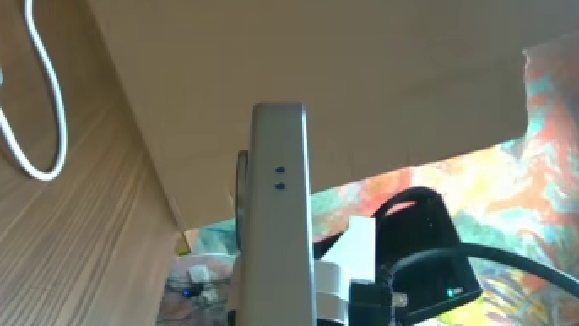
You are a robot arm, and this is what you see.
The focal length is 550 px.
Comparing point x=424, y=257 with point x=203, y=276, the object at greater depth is point x=203, y=276.
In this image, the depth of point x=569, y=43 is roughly 2.5 m.
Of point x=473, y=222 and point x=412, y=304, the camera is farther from point x=473, y=222.
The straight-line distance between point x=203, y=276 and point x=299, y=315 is 2.5 m.
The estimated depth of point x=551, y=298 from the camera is 2.9 m.
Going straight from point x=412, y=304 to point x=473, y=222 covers 2.7 m.
